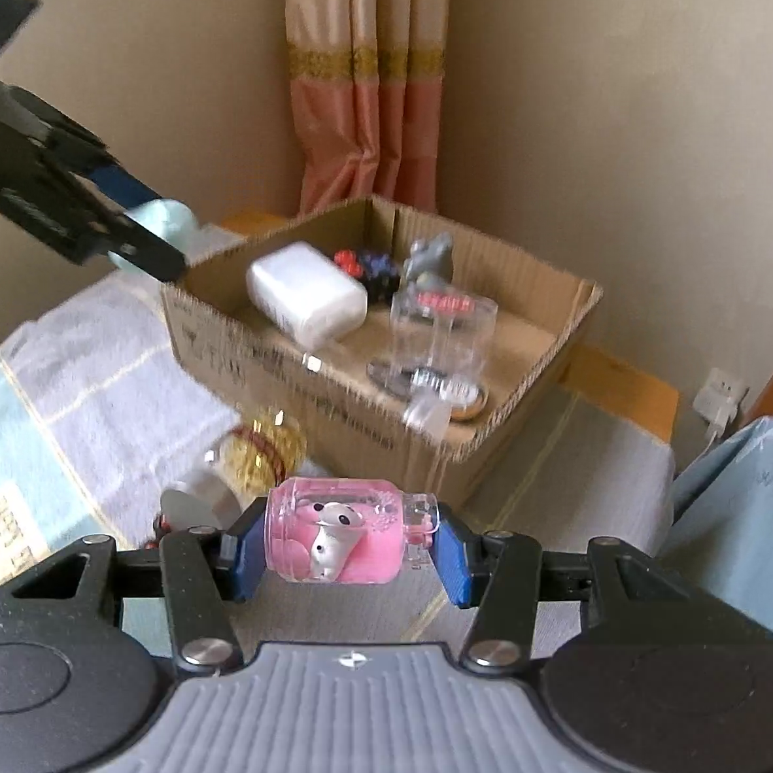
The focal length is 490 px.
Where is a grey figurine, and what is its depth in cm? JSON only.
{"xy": [428, 266], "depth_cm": 39.7}
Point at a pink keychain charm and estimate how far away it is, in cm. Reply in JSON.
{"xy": [327, 528], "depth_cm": 11.7}
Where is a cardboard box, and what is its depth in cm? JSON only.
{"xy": [225, 343], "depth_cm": 30.6}
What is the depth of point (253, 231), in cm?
55.2
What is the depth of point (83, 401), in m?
0.350
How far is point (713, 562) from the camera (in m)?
0.410
